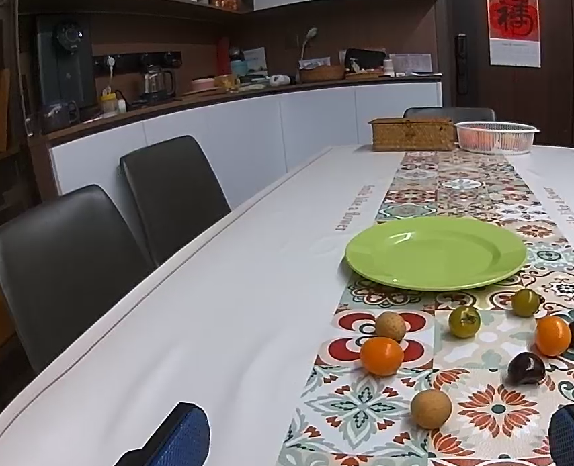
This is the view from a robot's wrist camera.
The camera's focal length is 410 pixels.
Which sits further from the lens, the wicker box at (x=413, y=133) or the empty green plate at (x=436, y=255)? the wicker box
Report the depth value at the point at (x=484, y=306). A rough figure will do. 36 centimetres
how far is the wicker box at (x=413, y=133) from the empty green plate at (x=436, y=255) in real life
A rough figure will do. 81 centimetres
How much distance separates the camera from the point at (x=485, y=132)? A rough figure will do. 107 centimetres
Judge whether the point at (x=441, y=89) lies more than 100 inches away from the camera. no
